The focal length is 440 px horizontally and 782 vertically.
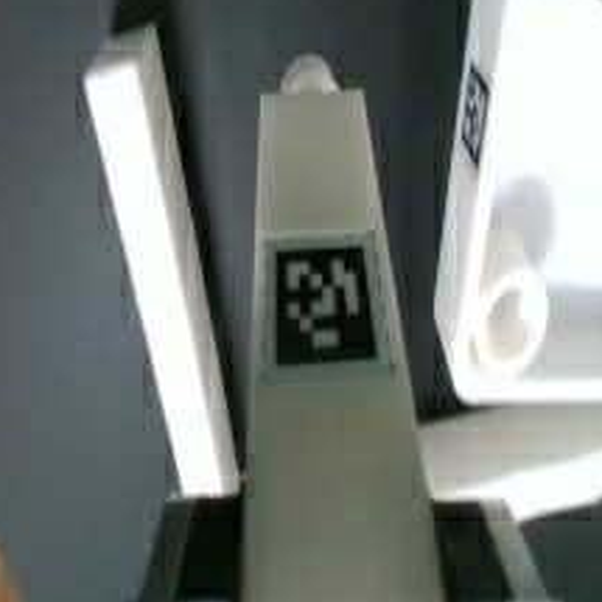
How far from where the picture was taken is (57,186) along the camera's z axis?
209mm

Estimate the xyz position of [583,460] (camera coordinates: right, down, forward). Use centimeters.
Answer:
(15.2, 4.8, 23.7)

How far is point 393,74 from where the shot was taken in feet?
0.650

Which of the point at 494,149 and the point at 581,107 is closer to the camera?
the point at 494,149

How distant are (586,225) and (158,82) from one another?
21.0cm

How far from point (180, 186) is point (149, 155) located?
2.7 cm

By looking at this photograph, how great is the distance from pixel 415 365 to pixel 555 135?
0.094 meters

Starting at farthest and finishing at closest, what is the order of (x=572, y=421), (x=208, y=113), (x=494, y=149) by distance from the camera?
(x=572, y=421) > (x=208, y=113) > (x=494, y=149)

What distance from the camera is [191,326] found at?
20.4 cm

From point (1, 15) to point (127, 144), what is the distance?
68 millimetres

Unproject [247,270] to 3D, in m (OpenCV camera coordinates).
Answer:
(-0.027, -0.009, 0.227)

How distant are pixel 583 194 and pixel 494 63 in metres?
0.082

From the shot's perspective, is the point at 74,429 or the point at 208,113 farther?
the point at 74,429

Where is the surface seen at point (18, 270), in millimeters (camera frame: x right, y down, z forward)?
(-141, -9, 223)

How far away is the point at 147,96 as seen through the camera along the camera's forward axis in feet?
0.562

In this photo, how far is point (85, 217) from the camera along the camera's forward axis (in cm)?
21.5

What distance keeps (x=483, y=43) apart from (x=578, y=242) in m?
0.092

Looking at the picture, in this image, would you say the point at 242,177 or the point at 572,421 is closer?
the point at 242,177

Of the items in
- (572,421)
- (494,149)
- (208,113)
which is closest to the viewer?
(494,149)

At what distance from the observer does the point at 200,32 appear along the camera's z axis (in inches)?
7.48

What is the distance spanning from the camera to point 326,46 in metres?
0.194

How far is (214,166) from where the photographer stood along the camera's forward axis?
20.9 centimetres

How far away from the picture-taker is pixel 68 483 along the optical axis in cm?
26.8
